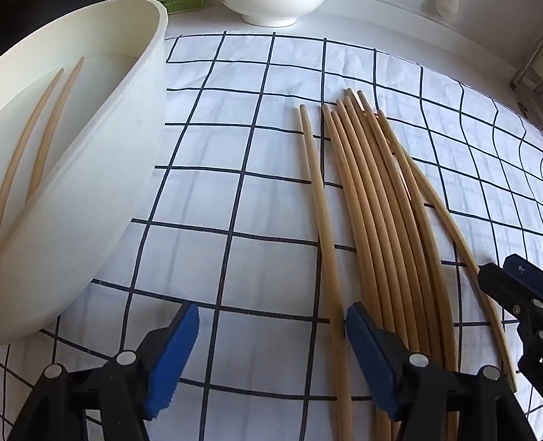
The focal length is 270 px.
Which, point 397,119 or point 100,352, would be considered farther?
point 397,119

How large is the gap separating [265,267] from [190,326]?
48mm

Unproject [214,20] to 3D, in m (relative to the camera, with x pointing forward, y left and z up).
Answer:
(0.268, 0.072, 0.256)

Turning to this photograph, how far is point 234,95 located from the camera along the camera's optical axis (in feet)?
0.62

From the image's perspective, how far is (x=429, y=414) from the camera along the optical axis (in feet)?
0.15

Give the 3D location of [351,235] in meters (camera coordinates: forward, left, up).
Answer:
(0.143, -0.044, -0.008)

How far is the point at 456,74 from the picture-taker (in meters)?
0.27

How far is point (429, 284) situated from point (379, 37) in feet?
1.06

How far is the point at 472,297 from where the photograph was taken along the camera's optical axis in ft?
0.43

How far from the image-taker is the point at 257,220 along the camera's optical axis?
145mm

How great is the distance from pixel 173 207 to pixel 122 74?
0.13 m

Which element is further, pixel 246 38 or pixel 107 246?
pixel 246 38

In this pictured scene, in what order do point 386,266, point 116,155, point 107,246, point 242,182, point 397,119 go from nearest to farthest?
point 116,155, point 107,246, point 386,266, point 242,182, point 397,119

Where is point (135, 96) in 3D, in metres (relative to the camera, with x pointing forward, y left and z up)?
(0.086, 0.052, 0.048)

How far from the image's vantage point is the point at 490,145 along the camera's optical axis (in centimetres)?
19.8

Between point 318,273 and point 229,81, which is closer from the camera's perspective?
point 318,273

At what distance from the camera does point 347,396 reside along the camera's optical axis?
0.10m

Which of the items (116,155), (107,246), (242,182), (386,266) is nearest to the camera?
(116,155)

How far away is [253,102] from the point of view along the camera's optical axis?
186 millimetres

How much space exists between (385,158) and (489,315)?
0.13 metres

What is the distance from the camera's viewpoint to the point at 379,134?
6.67 inches

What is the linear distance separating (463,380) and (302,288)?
0.283 ft

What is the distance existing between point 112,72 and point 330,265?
0.22 metres
